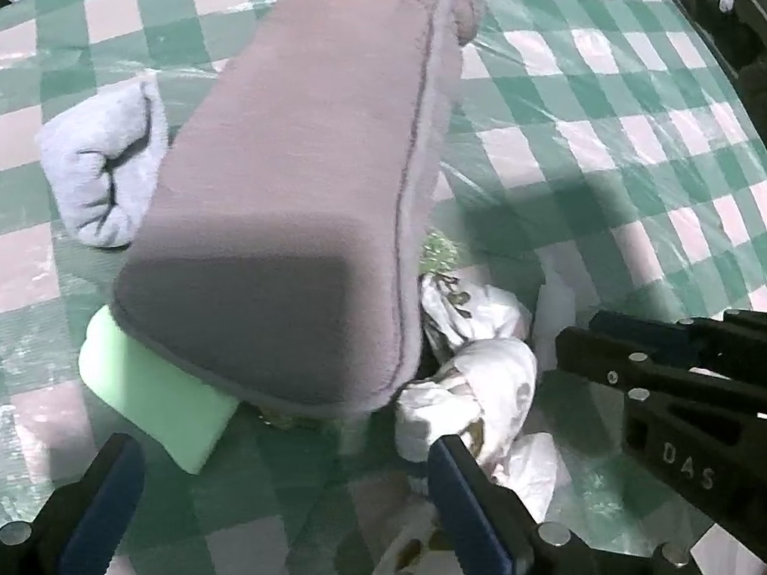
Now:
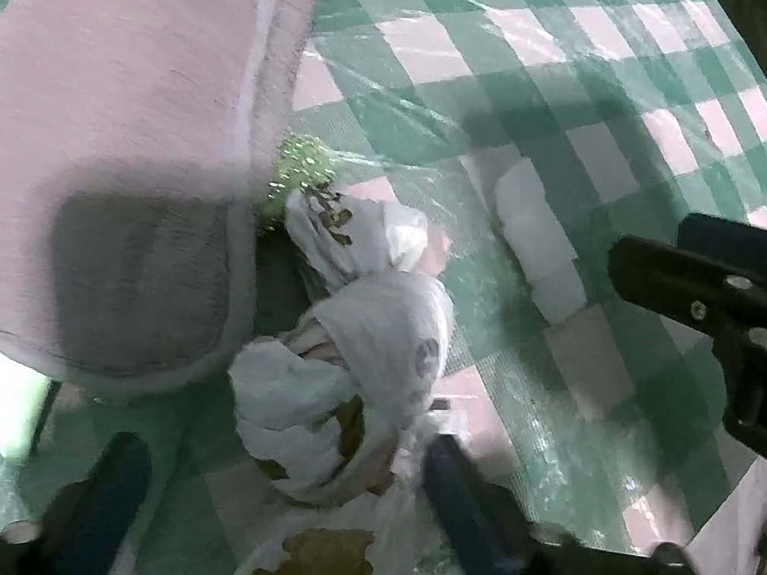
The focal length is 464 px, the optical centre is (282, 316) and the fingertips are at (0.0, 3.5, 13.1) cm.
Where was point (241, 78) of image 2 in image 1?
[406, 185]
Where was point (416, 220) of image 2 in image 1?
[510, 299]
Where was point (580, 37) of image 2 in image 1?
[626, 145]
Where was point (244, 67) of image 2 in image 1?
[408, 176]
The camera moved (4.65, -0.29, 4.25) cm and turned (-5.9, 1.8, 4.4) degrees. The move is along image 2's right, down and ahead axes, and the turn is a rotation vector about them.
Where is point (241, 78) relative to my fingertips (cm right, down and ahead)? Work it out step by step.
Same point in image 1: (406, 185)
Lens distortion: too large to triangulate
Estimated depth ≈ 11.4 cm
Right of the camera ≈ -1.1 cm
Down from the camera ≈ -6.5 cm
Offset = (right, down, depth) - fingertips = (-1.1, -6.5, 11.4) - (0.0, 3.5, 13.1) = (-1.1, -10.0, -1.7) cm
Is that point where the fingertips would close? no
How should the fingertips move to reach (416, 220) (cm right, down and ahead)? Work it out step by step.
Same point in image 1: (510, 299)
Lens distortion: too large to triangulate
Estimated depth ≈ 12.2 cm
Right of the camera ≈ 3.7 cm
Down from the camera ≈ -2.6 cm
Offset = (right, down, depth) - fingertips = (3.7, -2.6, 12.2) - (0.0, 3.5, 13.1) = (3.7, -6.1, -0.9) cm
Is that point where the fingertips would close? no
